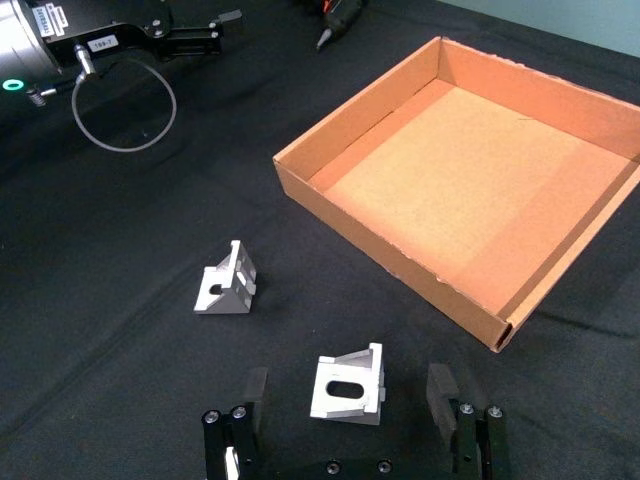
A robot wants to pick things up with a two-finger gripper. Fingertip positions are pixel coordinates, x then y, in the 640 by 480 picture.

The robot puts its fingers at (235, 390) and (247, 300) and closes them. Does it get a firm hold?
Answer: No

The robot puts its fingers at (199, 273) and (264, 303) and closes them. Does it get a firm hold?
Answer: Yes

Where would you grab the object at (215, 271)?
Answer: [[197, 286], [266, 285]]

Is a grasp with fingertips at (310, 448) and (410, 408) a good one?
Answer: No

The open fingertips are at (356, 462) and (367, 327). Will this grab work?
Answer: Yes

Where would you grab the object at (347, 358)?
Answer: [[297, 386], [399, 392]]

